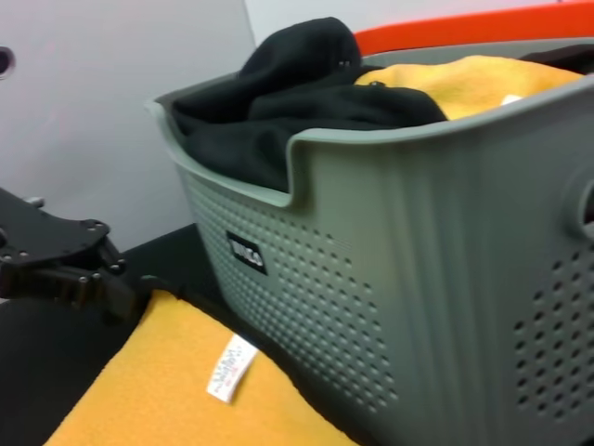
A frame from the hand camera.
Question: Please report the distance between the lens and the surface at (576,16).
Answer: Roughly 415 millimetres.

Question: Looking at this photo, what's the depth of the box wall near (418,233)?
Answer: Roughly 223 millimetres.

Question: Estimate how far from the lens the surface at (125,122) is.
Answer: Roughly 629 millimetres.

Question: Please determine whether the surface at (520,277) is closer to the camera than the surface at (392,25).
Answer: Yes.

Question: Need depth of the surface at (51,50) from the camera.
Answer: Roughly 587 millimetres.

